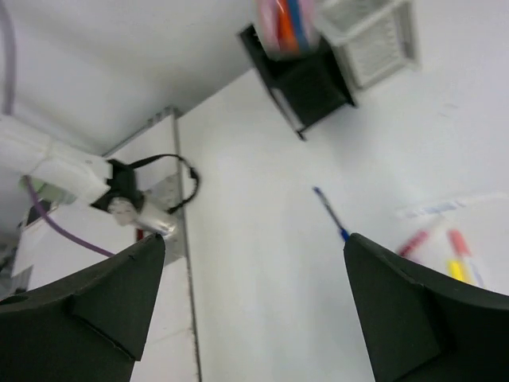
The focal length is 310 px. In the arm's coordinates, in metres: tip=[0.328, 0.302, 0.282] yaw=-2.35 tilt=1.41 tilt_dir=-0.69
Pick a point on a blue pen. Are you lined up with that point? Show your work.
Blue pen: at (330, 212)
Where the gripper would land if it went straight down: (378, 320)
Gap right in the image: about -0.039 m
Gap up in the image: about 0.154 m
Image right, in the arm's axes = (cos(yaw), sin(yaw)) = (cos(-2.35), sin(-2.35)) = (-0.703, -0.711)
Image up, in the arm's axes = (-sin(yaw), cos(yaw)) = (0.711, -0.703)
Move = gap right * image right + gap up * image up = -0.039 * (-0.703, -0.711) + 0.154 * (0.711, -0.703) = (0.137, -0.081) m
Goal = tip + move = (0.328, 0.302) + (0.137, -0.081) = (0.465, 0.221) m
Length of the move = sqrt(0.137^2 + (-0.081)^2) = 0.159 m
Lined up (within 0.02 m)? 0.159 >= 0.02, so no
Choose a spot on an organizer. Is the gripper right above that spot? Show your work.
Organizer: at (306, 83)
Where the gripper would land if it went straight down: (378, 320)
Gap right in the image: about -0.021 m
Gap up in the image: about 0.320 m
Image right, in the arm's axes = (cos(yaw), sin(yaw)) = (cos(-2.35), sin(-2.35)) = (-0.703, -0.711)
Image up, in the arm's axes = (-sin(yaw), cos(yaw)) = (0.711, -0.703)
Move = gap right * image right + gap up * image up = -0.021 * (-0.703, -0.711) + 0.320 * (0.711, -0.703) = (0.242, -0.210) m
Goal = tip + move = (0.328, 0.302) + (0.242, -0.210) = (0.570, 0.092) m
Length of the move = sqrt(0.242^2 + (-0.210)^2) = 0.320 m
Lined up (within 0.02 m)? 0.320 >= 0.02, so no
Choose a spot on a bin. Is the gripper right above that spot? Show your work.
Bin: at (374, 36)
Where the gripper would land if it went straight down: (378, 320)
Gap right in the image: about 0.084 m
Gap up in the image: about 0.349 m
Image right, in the arm's axes = (cos(yaw), sin(yaw)) = (cos(-2.35), sin(-2.35)) = (-0.703, -0.711)
Image up, in the arm's axes = (-sin(yaw), cos(yaw)) = (0.711, -0.703)
Move = gap right * image right + gap up * image up = 0.084 * (-0.703, -0.711) + 0.349 * (0.711, -0.703) = (0.189, -0.305) m
Goal = tip + move = (0.328, 0.302) + (0.189, -0.305) = (0.517, -0.003) m
Length of the move = sqrt(0.189^2 + (-0.305)^2) = 0.359 m
Lined up (within 0.02 m)? 0.359 >= 0.02, so no
